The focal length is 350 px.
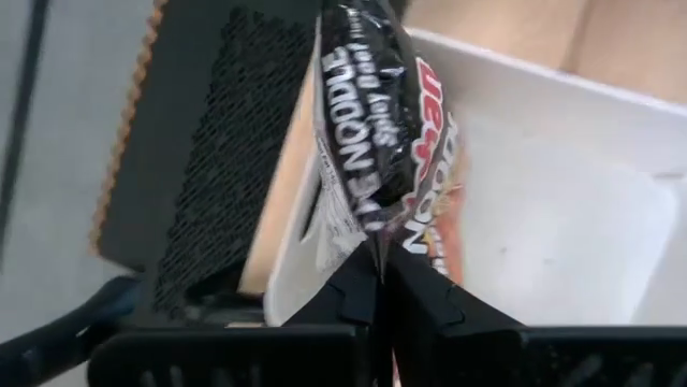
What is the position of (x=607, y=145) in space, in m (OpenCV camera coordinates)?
(0.132, -0.026, 0.174)

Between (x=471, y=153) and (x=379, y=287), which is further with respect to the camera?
(x=471, y=153)

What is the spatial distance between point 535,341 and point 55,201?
5.767 ft

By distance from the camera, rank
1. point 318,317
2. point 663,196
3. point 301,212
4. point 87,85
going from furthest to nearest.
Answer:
point 87,85, point 663,196, point 301,212, point 318,317

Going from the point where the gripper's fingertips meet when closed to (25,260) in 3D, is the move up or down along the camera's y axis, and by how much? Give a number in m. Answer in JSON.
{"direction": "down", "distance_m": 0.241}

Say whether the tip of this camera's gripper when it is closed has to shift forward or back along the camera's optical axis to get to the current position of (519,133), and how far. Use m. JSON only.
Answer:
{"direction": "forward", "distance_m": 0.092}

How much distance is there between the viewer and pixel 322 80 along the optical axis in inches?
3.77

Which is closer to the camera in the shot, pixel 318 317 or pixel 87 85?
pixel 318 317

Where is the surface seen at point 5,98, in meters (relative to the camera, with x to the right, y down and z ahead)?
(-1.355, -0.390, 1.369)

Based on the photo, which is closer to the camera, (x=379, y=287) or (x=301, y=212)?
(x=379, y=287)

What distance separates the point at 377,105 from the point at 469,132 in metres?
0.136

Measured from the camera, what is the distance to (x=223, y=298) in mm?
226

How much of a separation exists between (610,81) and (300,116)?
0.621 feet

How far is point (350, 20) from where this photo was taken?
9.8cm

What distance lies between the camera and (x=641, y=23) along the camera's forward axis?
0.194 meters

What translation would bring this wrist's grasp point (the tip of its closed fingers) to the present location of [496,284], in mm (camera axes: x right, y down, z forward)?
(82, 35, 104)

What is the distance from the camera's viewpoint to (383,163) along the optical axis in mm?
89

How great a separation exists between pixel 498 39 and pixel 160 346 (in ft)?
0.774

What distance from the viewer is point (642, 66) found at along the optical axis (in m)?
0.195

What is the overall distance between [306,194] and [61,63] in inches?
64.59

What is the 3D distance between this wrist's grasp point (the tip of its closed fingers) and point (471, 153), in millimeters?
129

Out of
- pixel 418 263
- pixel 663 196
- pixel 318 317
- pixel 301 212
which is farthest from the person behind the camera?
pixel 663 196

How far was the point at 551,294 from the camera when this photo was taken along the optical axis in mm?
207

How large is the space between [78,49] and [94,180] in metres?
0.487

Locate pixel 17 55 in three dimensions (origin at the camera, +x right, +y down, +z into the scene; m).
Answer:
(-1.284, -0.551, 1.344)

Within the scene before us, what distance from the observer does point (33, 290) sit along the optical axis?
55.14 inches

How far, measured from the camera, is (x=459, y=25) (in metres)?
0.215
